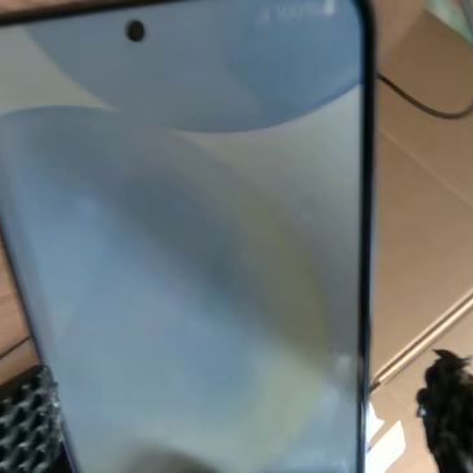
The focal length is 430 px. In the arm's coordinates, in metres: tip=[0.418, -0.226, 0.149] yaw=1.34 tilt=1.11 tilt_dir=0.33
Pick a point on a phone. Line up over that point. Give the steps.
Phone: at (170, 116)
Going straight down, the gripper lands at: (224, 388)
Offset right in the image ≈ 0.027 m, after correcting for the viewing angle (in raw pixels, the point is left of the landing spot)
Offset up in the image ≈ 0.038 m
Image right, in the arm's axes = (cos(yaw), sin(yaw)) = (cos(1.34), sin(1.34)) = (0.229, 0.973)
Image up, in the arm's axes = (-sin(yaw), cos(yaw)) = (-0.973, 0.229)
Move = offset right · image right + offset up · image up = 0.027 · (0.229, 0.973) + 0.038 · (-0.973, 0.229) = (-0.031, 0.035) m
New position = tip + move = (0.418, -0.226) + (-0.031, 0.035) = (0.387, -0.191) m
Length of the move = √((-0.031)² + 0.035²) = 0.047 m
Already lined up (within 0.02 m)? 0.047 ≥ 0.02, so no
